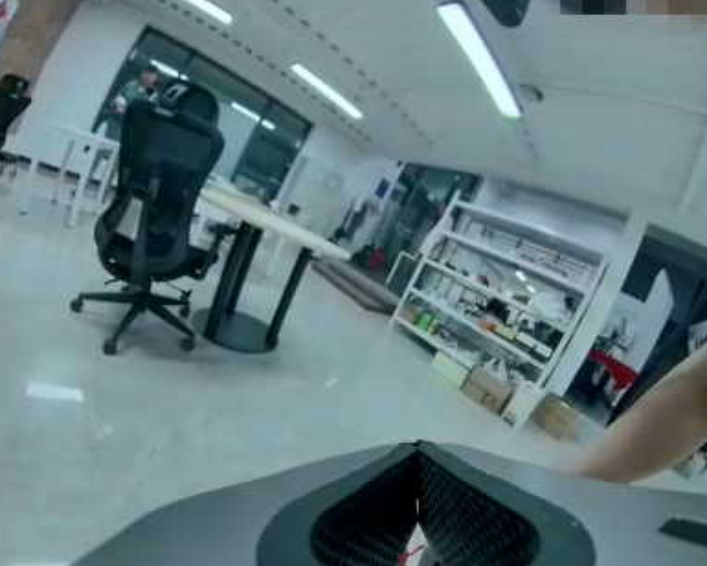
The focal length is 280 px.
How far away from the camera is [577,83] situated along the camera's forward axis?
1626 millimetres

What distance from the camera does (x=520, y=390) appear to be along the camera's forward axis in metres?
2.105

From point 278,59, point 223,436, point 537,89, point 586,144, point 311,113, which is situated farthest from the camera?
point 311,113

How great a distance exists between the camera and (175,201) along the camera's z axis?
1.089 meters

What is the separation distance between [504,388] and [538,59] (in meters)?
2.968

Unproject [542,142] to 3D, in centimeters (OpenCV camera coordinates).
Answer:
(220.9, -178.2, 271.7)

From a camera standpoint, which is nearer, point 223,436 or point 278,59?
point 223,436

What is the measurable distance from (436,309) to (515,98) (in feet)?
8.612

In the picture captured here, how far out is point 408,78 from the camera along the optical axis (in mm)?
3046

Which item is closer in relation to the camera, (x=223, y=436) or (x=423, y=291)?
(x=223, y=436)

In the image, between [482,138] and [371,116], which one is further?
[371,116]

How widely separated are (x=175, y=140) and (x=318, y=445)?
1397 mm

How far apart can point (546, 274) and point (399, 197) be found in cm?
430.0

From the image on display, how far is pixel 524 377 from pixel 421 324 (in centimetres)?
145.8

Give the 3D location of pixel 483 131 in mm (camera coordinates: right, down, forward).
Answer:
(1680, -2106, 3272)

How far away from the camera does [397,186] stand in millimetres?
6180

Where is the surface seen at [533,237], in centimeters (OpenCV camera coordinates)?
(211.5, -57.8, 286.7)

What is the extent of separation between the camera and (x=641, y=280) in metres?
4.956

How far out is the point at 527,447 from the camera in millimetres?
1761

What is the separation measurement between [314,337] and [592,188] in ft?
12.176

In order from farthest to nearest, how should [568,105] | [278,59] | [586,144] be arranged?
[278,59], [586,144], [568,105]

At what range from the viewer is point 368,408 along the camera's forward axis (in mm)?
1599

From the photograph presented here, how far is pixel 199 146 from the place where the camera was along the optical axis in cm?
100.6
